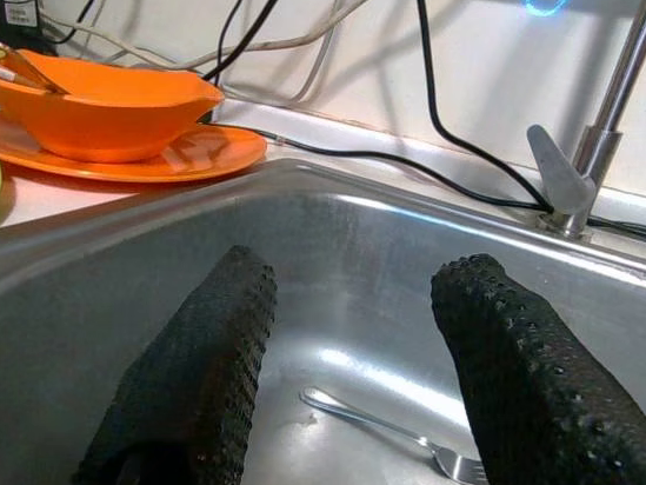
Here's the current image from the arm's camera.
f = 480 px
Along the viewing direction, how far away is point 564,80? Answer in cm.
41.4cm
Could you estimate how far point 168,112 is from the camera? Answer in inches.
13.5in
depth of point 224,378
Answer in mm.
67mm
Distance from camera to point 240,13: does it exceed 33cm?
yes
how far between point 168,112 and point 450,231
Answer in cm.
23.9cm
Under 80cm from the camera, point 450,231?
yes
